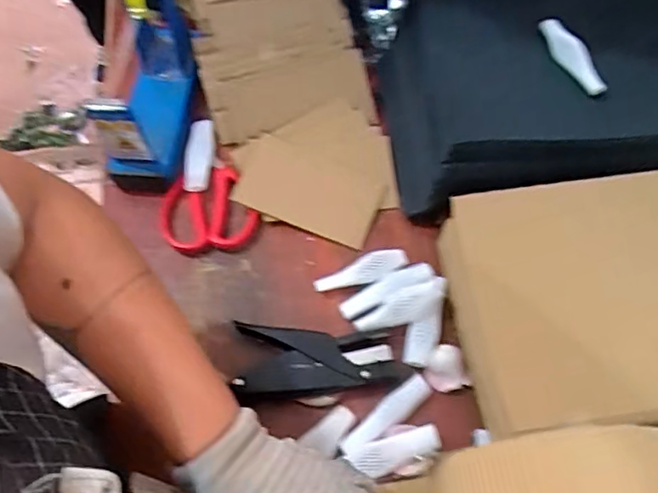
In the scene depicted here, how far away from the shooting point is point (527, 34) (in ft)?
1.85

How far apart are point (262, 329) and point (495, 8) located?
15.84 inches

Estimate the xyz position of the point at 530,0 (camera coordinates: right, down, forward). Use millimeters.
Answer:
(206, -251, 576)

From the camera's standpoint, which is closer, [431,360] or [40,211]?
[40,211]

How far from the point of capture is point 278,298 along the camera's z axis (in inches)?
21.19

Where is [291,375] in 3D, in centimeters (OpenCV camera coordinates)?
(-3.2, 11.2, 48.6)

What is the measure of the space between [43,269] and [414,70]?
0.44 meters

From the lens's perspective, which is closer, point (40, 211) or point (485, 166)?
point (40, 211)

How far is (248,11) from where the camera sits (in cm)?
61.0

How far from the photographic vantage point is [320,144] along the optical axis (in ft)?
1.97

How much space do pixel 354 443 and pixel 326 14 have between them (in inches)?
17.06

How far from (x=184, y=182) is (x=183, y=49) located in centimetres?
16.7

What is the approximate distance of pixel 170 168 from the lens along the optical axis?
58.8 cm

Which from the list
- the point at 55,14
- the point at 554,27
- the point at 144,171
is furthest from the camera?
the point at 55,14

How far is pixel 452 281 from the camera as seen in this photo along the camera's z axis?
19.67 inches

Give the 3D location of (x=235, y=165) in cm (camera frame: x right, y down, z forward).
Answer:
(-9.6, -8.4, 59.6)

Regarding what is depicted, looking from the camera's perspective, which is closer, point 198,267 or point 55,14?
point 198,267

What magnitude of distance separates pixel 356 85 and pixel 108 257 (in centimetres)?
34.9

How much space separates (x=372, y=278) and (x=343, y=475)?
21.6cm

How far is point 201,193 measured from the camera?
591 millimetres

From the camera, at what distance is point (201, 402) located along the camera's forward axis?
13.66 inches

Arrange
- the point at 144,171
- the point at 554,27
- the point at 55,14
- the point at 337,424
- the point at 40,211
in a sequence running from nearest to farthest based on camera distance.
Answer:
the point at 40,211
the point at 337,424
the point at 554,27
the point at 144,171
the point at 55,14

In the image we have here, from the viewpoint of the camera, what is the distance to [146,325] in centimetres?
34.7
